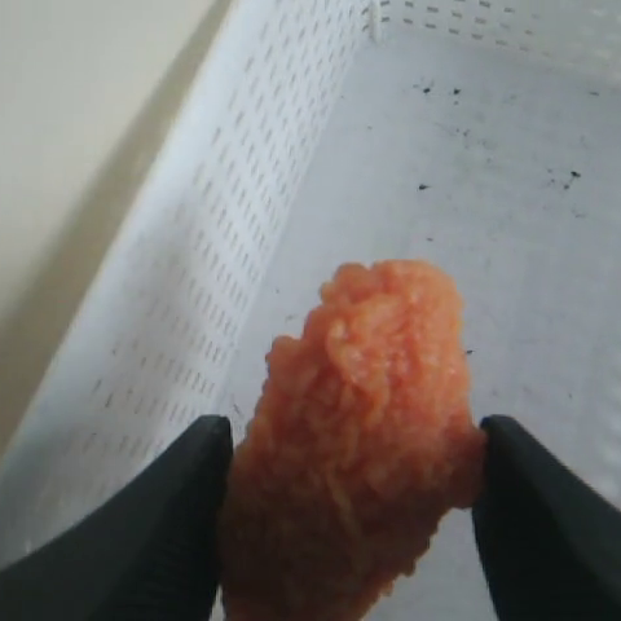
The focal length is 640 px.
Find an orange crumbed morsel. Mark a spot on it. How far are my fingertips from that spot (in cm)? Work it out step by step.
Where the fingertips would meet: at (359, 464), depth ≈ 12.0 cm
Orange crumbed morsel: at (355, 374), depth ≈ 9.8 cm
Forward = object depth - fingertip depth = 9.8 - 12.0 = -2.2 cm
Right of the fingertips ≈ -0.1 cm
Down from the fingertips ≈ -2.0 cm
Straight-line distance = √(forward² + right² + down²) = √((-2.2)² + (-0.1)² + (-2.0)²) = 3.0 cm
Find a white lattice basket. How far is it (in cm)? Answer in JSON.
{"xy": [562, 167], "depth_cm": 22.2}
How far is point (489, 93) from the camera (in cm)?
22.9
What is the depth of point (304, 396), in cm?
10.0
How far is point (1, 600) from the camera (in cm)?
6.2
